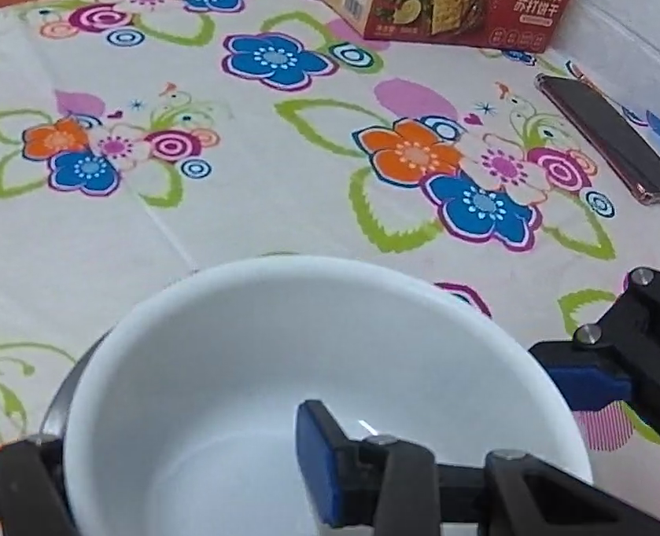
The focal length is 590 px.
Can you see whether the spot at pixel (352, 155) or the spot at pixel (68, 206) is farther from the camera? -> The spot at pixel (352, 155)
Find the depth of the spot at pixel (631, 306). Measure in cm. -> 15.1 centimetres
camera distance: the spot at pixel (283, 356) less than the spot at pixel (116, 444)? (yes/no) -> No
Which is closer to where the photo was taken from, the spot at pixel (80, 284) or the spot at pixel (216, 273)? -> The spot at pixel (216, 273)
Distance from the spot at pixel (80, 284) to the spot at pixel (631, 306) in cm? -> 20.4 centimetres
